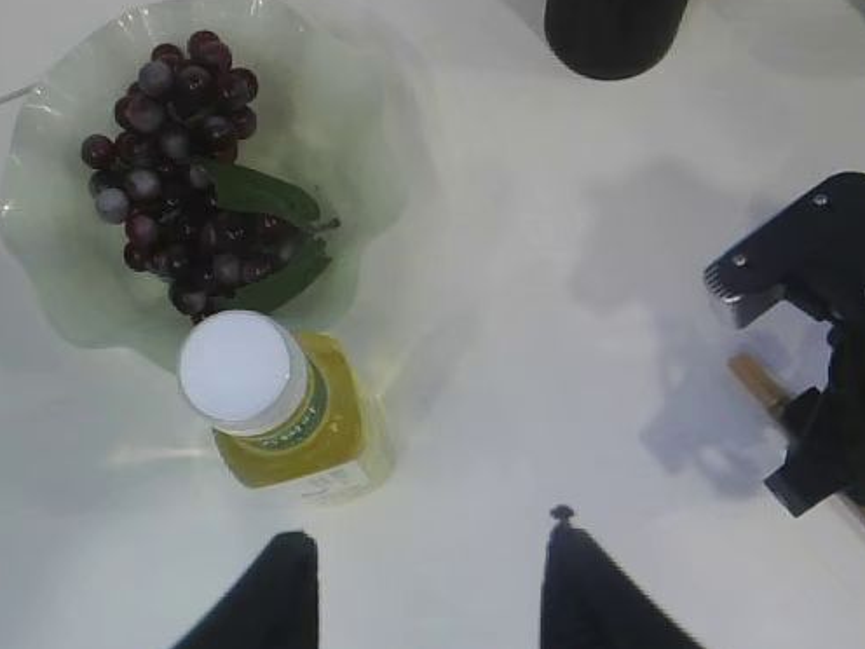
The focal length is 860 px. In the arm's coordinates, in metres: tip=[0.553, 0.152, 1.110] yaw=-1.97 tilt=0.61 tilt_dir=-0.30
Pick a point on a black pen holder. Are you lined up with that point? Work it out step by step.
Black pen holder: pixel (609, 20)
Spot straight below the gripper: (465, 577)
Error right in the picture ≈ 0.080 m
Error up in the picture ≈ 0.296 m
Picture right, in the arm's axes = (cos(yaw), sin(yaw)) = (cos(-1.97), sin(-1.97)) = (-0.389, -0.921)
Picture up, in the arm's axes = (-sin(yaw), cos(yaw)) = (0.921, -0.389)
Move = error right × picture right + error up × picture up = 0.080 × (-0.389, -0.921) + 0.296 × (0.921, -0.389) = (0.241, -0.189) m
New position = tip + move = (0.553, 0.152) + (0.241, -0.189) = (0.794, -0.037) m
Length of the move = √(0.241² + (-0.189)²) = 0.306 m
Lined up (within 0.02 m)? 0.306 ≥ 0.02, so no
